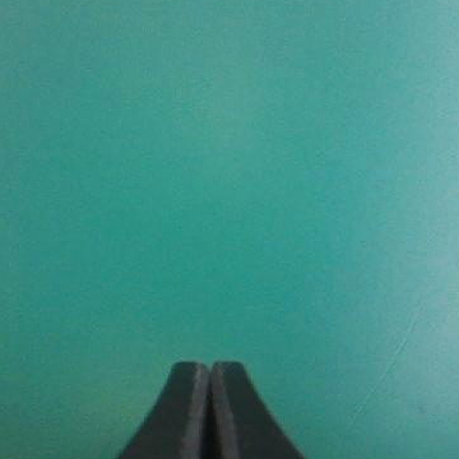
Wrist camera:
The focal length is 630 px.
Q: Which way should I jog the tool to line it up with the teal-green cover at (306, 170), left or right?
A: Right.
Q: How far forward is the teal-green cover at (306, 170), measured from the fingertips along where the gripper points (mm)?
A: 210 millimeters.
